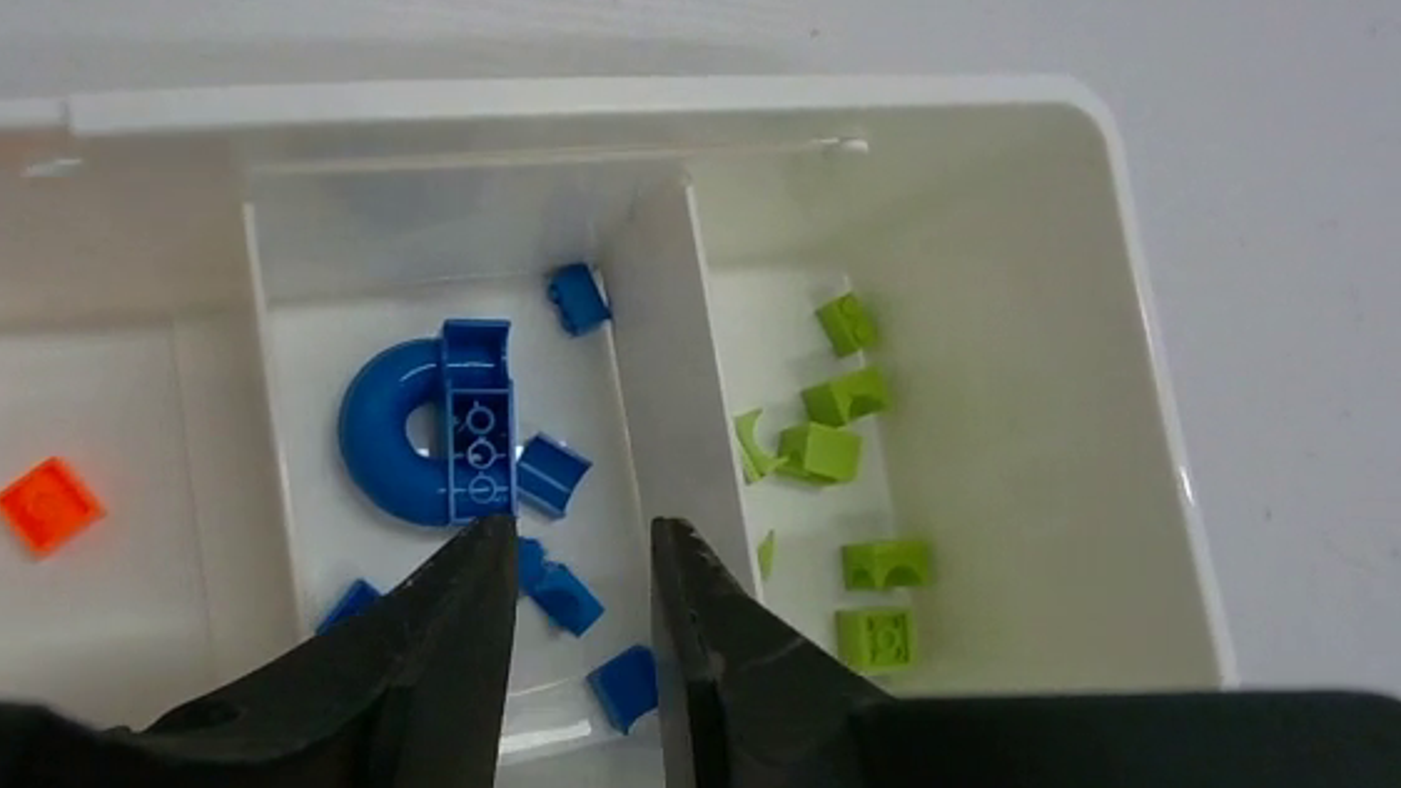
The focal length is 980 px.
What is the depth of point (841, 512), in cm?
27.6
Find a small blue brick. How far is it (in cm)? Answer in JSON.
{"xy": [624, 684], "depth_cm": 24.4}
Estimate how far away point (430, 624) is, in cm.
9.9
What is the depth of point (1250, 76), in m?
0.357
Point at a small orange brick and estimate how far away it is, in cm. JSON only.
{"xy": [43, 504], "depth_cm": 21.2}
